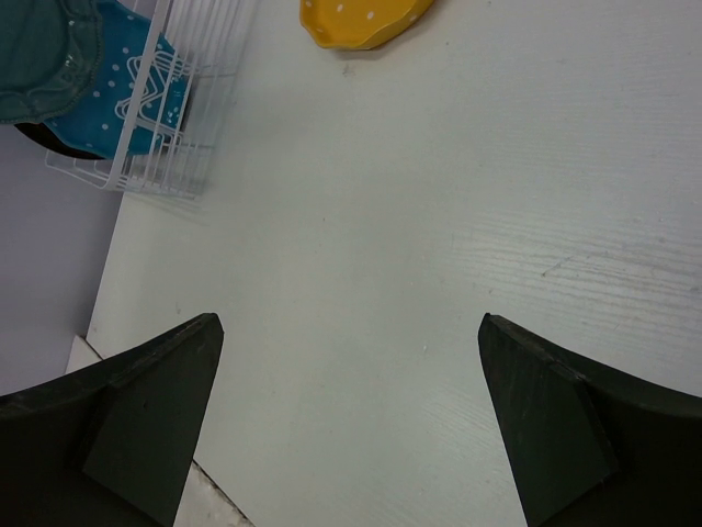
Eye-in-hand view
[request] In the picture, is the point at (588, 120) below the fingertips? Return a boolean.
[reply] False.
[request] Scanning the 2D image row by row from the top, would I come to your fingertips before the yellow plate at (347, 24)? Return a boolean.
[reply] False.
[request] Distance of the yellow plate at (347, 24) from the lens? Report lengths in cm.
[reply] Approx. 41.2 cm.
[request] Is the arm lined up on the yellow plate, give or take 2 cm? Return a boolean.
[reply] False
